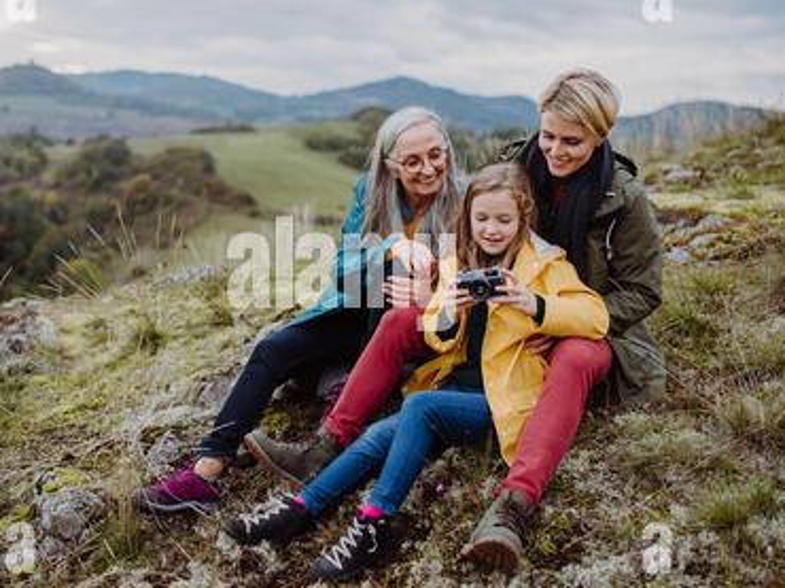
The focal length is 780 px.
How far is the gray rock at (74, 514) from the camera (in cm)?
359.4
